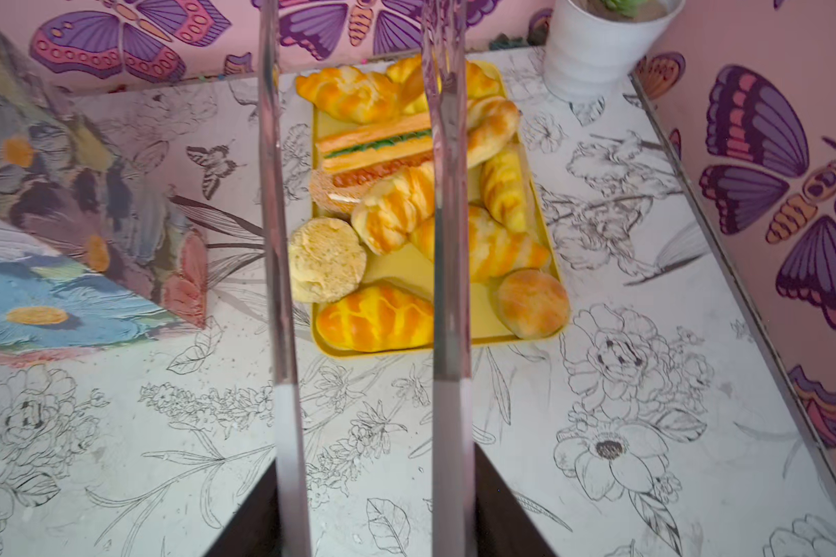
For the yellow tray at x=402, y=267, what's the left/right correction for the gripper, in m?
About 0.020 m to the right, I think.
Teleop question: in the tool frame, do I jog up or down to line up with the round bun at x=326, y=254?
Move down.
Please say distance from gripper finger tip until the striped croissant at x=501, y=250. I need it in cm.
My estimate: 29.1 cm.
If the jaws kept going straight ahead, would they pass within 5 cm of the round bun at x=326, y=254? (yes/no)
No.
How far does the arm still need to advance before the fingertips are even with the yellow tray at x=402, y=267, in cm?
About 28.9 cm, forward only.
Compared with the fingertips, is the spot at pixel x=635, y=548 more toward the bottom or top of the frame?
The spot at pixel x=635, y=548 is nearer the bottom of the frame than the fingertips.
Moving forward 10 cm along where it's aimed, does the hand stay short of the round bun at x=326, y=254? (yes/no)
Yes.
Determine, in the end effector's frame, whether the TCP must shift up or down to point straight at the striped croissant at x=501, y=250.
You'd move down.
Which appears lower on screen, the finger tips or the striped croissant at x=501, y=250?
In the frame, the finger tips appear lower than the striped croissant at x=501, y=250.
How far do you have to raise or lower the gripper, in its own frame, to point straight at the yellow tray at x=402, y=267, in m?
It's 0.090 m down.
